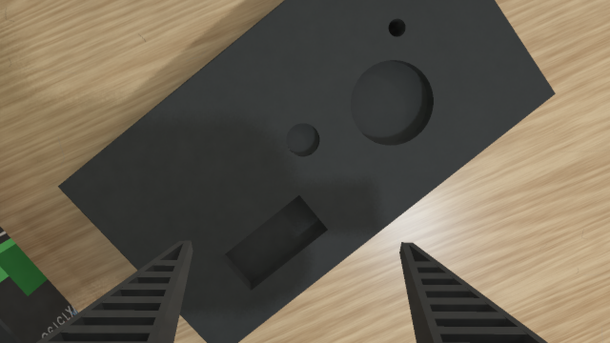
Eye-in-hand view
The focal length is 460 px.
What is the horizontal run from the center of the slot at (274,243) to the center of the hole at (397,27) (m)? 0.09 m
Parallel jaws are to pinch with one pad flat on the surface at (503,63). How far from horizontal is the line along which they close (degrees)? 90°
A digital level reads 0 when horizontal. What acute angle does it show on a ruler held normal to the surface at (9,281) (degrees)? 0°
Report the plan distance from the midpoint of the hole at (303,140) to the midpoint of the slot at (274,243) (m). 0.04 m
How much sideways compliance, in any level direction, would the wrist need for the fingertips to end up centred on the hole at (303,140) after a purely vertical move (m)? 0.03 m
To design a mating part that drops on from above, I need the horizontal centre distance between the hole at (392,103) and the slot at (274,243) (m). 0.07 m
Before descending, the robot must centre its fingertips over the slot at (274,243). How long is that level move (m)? 0.01 m
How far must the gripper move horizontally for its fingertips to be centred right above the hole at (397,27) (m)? 0.08 m
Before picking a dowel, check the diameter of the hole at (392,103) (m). 0.03 m
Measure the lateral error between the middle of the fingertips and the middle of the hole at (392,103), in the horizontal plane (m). 0.06 m
